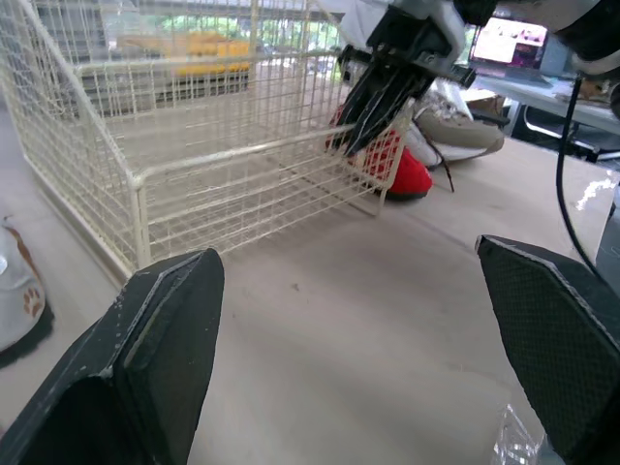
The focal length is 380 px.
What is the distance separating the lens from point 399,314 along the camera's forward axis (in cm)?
26.4

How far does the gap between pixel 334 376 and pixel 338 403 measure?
1.7cm

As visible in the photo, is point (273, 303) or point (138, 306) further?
point (273, 303)

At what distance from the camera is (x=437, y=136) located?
1.608ft

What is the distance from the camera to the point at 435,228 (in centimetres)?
36.7

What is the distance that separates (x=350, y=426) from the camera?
19.2 cm

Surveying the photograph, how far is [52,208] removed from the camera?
31.0 cm

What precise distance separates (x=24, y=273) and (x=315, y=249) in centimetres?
19.1

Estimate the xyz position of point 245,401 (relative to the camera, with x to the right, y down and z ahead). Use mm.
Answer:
(-34, 87, 196)

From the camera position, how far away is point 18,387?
0.19 m

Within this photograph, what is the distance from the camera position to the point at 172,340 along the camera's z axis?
6.5 cm

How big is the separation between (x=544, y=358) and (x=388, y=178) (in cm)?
31.5

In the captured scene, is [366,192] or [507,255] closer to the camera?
[507,255]

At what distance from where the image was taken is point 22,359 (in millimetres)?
199

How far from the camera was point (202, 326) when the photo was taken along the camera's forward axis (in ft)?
0.26

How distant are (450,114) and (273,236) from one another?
1.035ft

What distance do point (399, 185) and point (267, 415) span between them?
0.908ft

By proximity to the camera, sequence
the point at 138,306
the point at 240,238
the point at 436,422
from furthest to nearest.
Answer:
1. the point at 240,238
2. the point at 436,422
3. the point at 138,306

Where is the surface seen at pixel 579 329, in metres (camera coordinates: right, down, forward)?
(0.044, 0.016, 0.063)

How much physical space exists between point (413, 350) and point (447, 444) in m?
0.06

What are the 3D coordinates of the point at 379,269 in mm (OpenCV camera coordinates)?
(54, 30, 304)

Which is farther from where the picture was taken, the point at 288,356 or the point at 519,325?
the point at 288,356

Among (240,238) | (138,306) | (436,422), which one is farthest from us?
(240,238)
